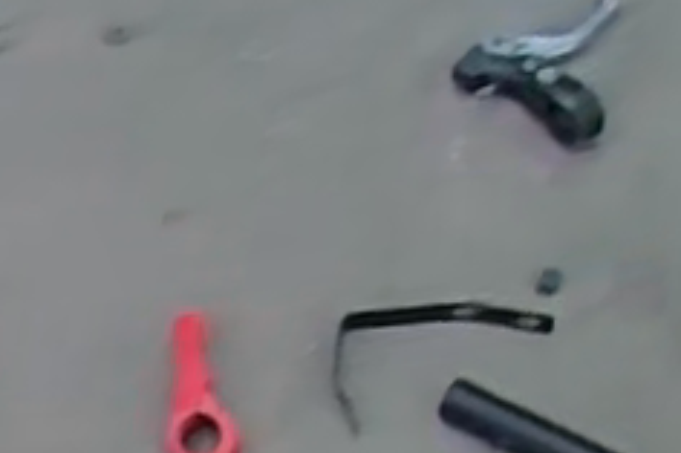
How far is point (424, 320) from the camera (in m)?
0.868
